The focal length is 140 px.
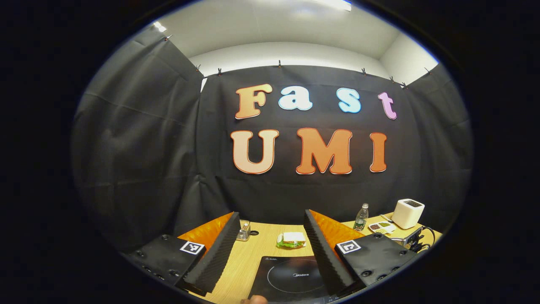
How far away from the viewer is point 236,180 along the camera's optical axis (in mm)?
860

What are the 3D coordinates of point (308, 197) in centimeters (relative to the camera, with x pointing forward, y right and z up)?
(78.2, 24.2, -31.7)

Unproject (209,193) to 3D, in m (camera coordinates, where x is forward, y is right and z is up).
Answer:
(0.856, -0.425, -0.325)

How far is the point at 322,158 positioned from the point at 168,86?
43.61 inches

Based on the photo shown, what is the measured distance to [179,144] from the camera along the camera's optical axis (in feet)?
2.320

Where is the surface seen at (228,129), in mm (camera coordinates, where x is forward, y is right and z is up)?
(917, -293, 190)

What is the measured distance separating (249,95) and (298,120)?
43.1 centimetres

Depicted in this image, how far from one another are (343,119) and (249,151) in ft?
2.231

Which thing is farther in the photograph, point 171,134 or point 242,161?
point 242,161

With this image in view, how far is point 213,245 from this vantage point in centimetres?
7.4

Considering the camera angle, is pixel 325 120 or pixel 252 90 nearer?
pixel 325 120

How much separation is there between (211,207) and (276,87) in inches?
43.75

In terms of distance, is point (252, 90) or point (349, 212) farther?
point (252, 90)

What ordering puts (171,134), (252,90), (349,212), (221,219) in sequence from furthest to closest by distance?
(252,90), (349,212), (171,134), (221,219)

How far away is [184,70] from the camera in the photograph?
67.5 centimetres

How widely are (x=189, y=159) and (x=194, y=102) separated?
505mm

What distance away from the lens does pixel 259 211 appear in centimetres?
82.0

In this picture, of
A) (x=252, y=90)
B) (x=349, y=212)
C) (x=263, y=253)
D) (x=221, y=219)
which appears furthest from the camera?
(x=252, y=90)

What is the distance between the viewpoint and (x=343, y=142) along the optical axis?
773 millimetres

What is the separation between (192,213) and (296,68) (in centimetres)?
146.9

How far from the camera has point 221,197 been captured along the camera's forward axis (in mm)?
870

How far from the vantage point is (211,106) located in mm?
943

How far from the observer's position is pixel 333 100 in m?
0.815
